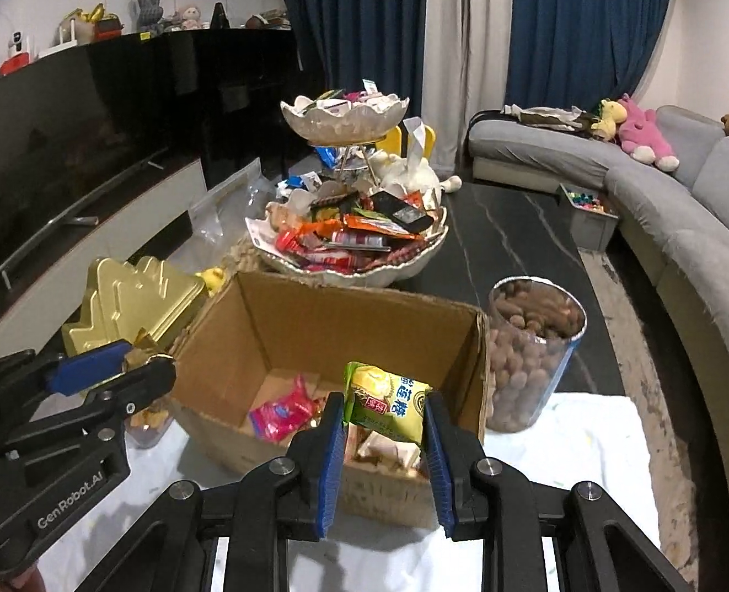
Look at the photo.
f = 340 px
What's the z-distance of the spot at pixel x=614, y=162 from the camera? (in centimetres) About 129.3 centimetres from the camera.
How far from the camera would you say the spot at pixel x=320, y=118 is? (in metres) Depth: 0.414 metres.
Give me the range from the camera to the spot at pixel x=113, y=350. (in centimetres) That's 15.0 centimetres.
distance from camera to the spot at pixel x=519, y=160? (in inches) The camera is 58.7 inches from the spot at pixel x=519, y=160.
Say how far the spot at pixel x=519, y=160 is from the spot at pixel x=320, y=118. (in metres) approx 1.434 metres
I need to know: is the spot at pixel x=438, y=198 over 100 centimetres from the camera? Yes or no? No
